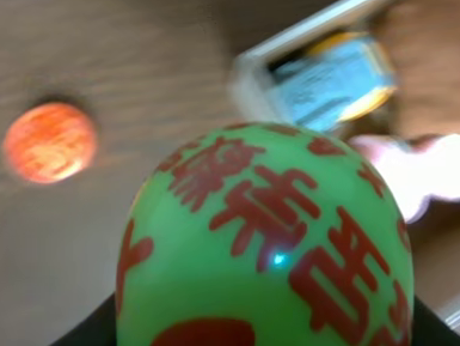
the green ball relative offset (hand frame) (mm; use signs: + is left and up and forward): (-2, 35, -32)
